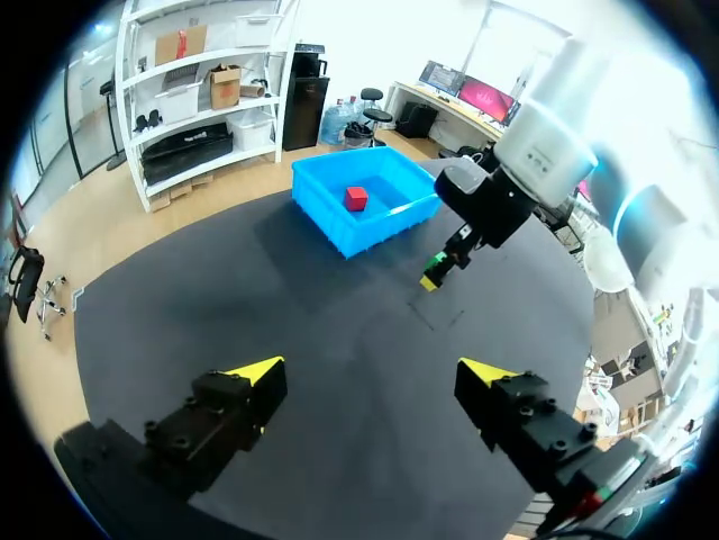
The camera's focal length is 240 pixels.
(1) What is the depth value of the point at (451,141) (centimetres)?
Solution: I'd say 249 centimetres.
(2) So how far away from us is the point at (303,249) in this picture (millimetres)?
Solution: About 323 millimetres from the camera.
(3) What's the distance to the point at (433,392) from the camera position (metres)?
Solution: About 0.25 metres from the camera.
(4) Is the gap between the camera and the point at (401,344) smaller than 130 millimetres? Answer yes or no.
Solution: No.
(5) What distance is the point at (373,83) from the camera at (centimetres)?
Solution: Around 187 centimetres.
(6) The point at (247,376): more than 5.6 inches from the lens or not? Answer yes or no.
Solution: No.
